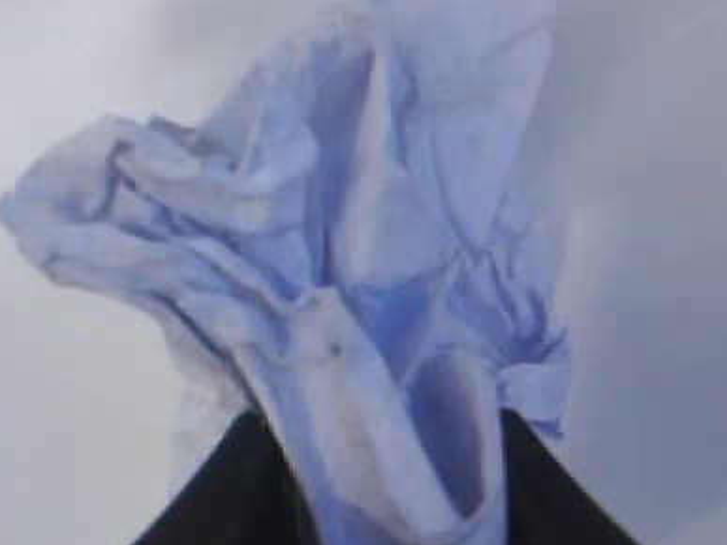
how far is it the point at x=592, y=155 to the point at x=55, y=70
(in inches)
About 4.3 in

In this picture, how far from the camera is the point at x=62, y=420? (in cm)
About 21.0 cm

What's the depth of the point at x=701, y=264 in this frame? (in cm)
About 17.7 cm

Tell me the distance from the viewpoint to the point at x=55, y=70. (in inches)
About 7.5 in

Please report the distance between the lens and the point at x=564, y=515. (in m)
About 0.090 m

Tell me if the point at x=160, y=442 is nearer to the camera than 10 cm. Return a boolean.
False

